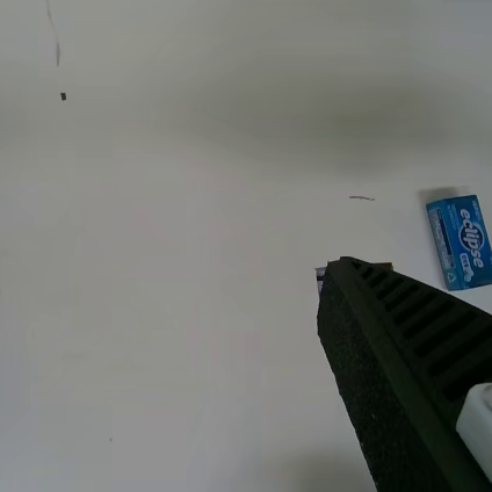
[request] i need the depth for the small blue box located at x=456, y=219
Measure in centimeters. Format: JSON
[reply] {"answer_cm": 37.2}
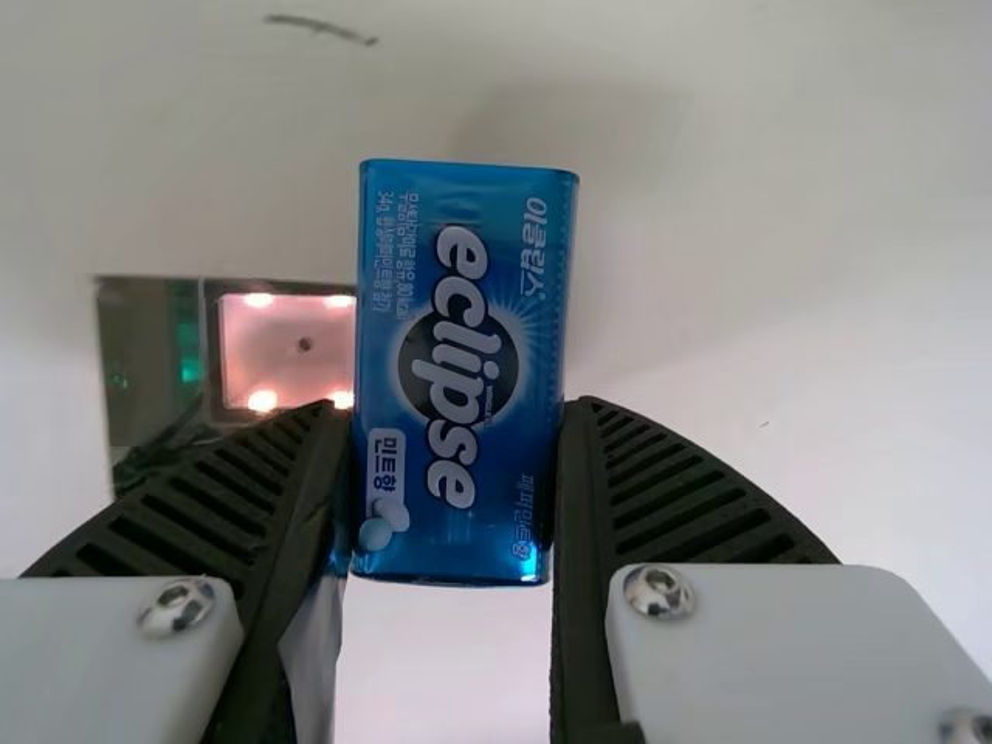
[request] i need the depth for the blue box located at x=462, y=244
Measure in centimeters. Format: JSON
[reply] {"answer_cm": 10.6}
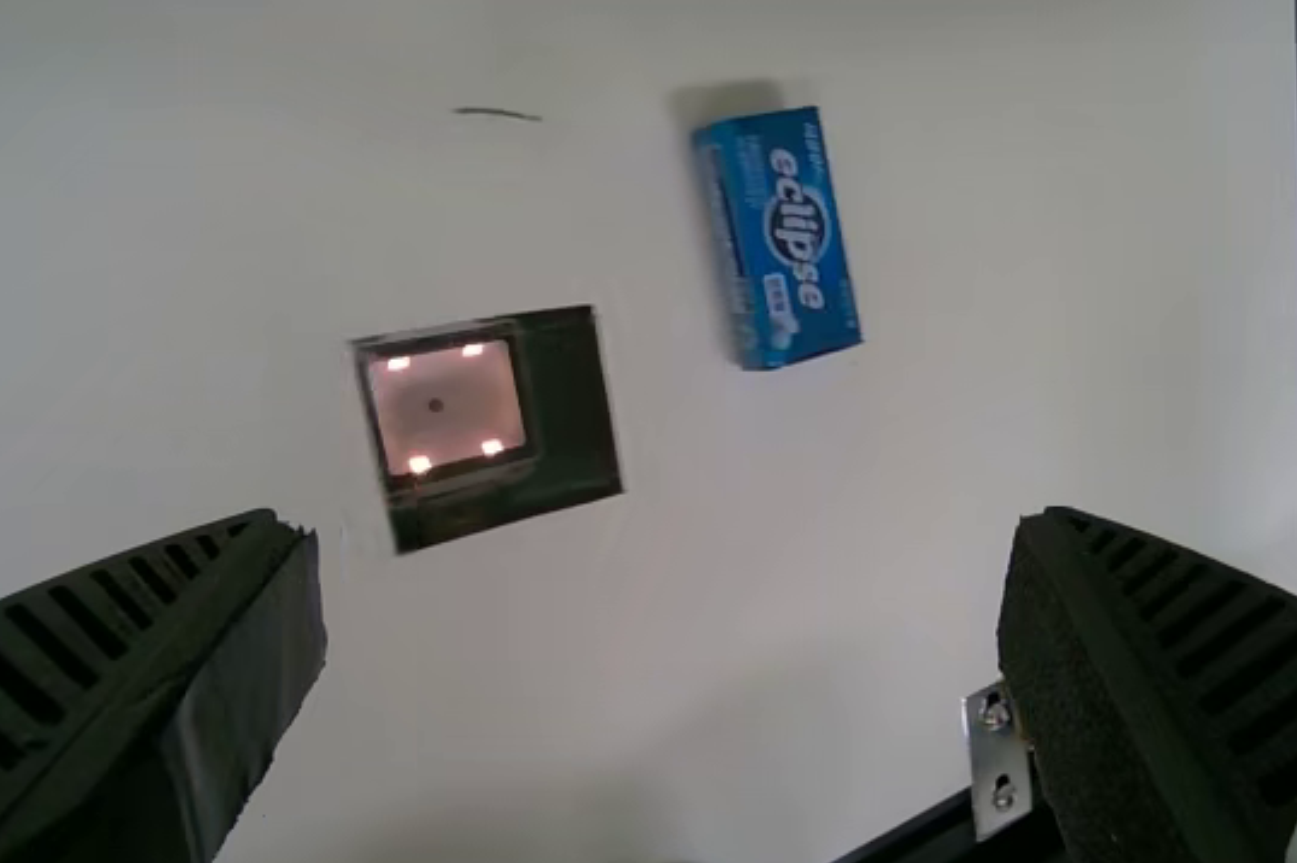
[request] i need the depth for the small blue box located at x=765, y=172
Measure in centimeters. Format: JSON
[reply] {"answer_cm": 28.3}
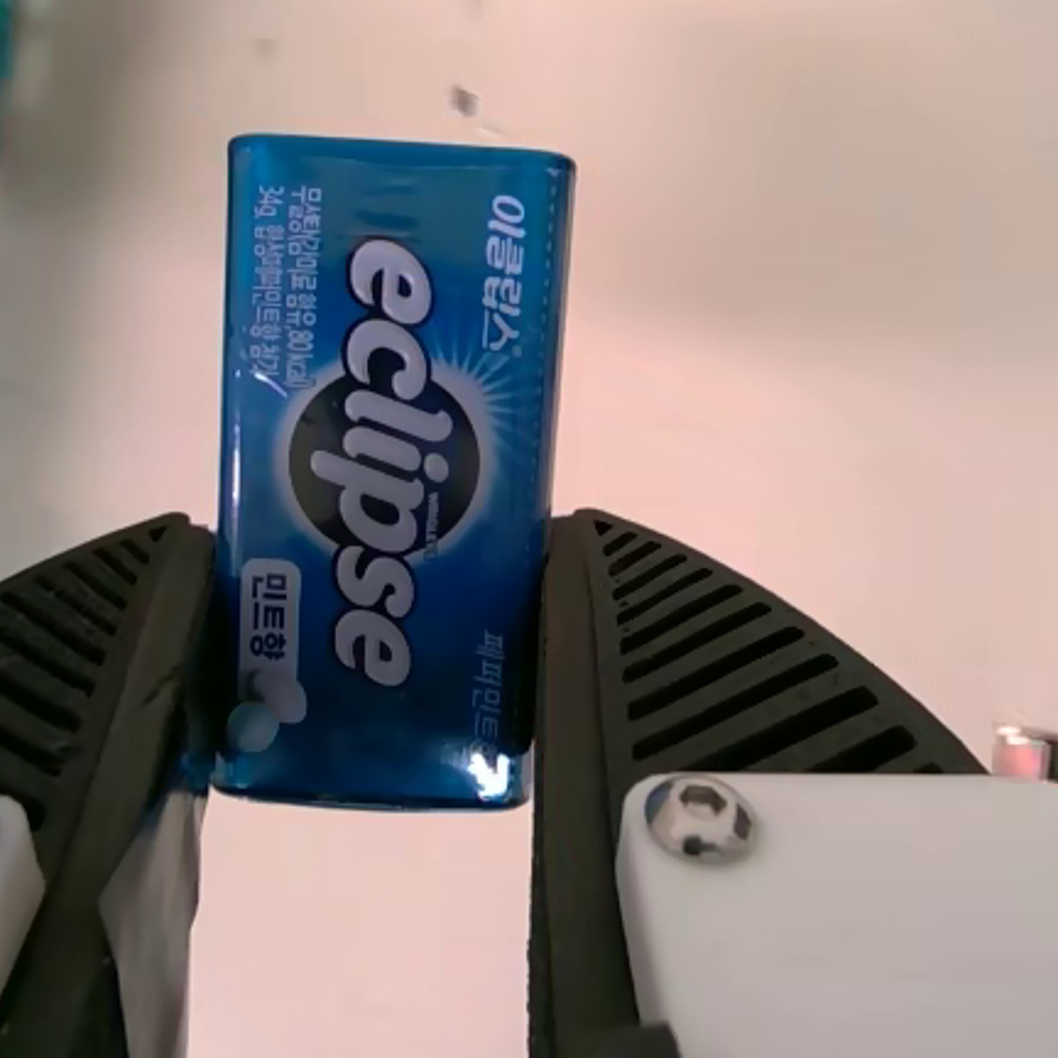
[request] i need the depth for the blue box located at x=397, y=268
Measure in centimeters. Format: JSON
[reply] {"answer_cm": 10.6}
